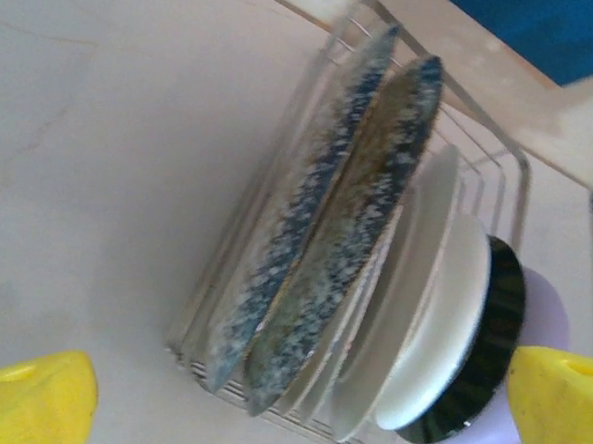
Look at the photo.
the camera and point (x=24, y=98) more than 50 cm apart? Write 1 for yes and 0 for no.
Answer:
0
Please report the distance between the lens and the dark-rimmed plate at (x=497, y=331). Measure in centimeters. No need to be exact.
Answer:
Approx. 34 cm
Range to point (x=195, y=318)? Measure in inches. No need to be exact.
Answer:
Approx. 16 in
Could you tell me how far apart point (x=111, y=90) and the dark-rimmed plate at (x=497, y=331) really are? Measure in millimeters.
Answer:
Approx. 379 mm
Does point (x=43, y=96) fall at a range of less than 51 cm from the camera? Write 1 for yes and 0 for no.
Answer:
1
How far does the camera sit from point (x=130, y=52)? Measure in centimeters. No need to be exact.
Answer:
Approx. 42 cm
